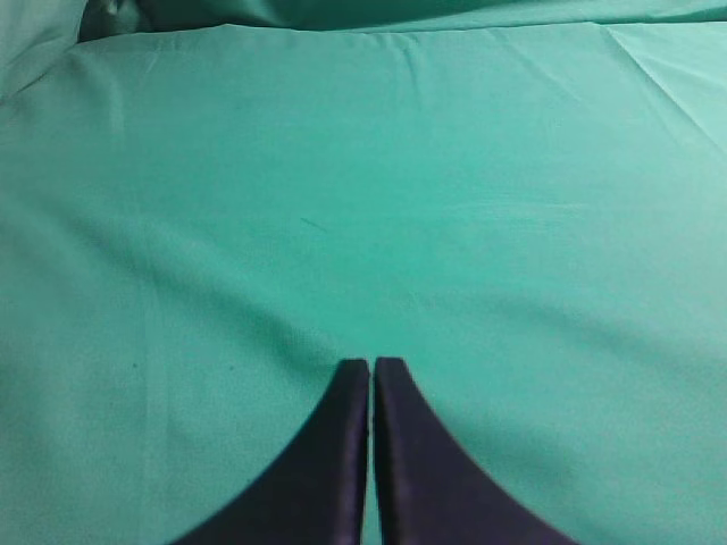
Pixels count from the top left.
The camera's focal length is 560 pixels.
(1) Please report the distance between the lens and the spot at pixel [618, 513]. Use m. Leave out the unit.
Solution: 0.222
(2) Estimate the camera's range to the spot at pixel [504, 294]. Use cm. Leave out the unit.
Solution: 29.8
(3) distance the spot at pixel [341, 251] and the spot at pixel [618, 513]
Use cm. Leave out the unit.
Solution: 18.2
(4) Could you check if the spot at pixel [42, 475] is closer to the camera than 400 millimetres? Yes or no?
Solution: Yes.
